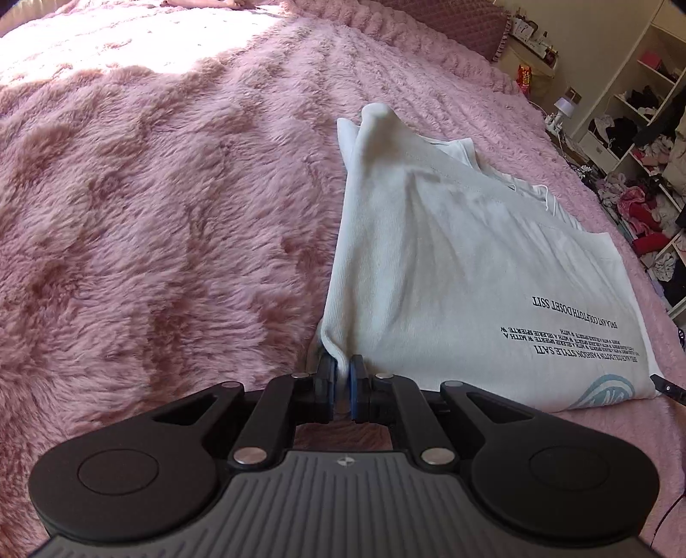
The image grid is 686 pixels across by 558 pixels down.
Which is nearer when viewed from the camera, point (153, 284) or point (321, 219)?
point (153, 284)

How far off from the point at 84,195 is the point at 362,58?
70.3cm

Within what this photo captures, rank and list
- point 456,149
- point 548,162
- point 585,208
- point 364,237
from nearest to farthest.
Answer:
1. point 364,237
2. point 456,149
3. point 585,208
4. point 548,162

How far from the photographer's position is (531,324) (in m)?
0.202

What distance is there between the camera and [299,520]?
1.69 inches

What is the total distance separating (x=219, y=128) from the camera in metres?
0.211

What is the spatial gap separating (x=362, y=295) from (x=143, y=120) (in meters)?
0.210

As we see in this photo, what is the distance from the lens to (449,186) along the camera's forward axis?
0.273 metres

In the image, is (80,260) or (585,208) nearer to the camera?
(80,260)

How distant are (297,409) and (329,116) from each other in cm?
29.6

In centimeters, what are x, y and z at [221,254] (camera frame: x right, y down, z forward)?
(-6.1, -1.6, 15.2)

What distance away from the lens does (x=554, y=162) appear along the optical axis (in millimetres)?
718

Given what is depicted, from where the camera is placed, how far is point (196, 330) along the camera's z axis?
0.125 metres

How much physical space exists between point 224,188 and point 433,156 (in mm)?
205

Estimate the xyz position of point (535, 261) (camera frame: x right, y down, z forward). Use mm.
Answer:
(178, -24, 260)

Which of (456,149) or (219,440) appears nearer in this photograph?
(219,440)

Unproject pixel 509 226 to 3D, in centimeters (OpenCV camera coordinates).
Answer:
(16.2, -6.0, 28.2)

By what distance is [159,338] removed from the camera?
0.116 m

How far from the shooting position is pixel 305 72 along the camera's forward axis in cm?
37.2

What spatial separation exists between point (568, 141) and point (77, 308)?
6.186 feet

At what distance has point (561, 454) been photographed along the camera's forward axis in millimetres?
51

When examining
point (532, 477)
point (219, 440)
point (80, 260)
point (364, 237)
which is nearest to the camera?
point (532, 477)

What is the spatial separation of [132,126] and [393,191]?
0.202 metres
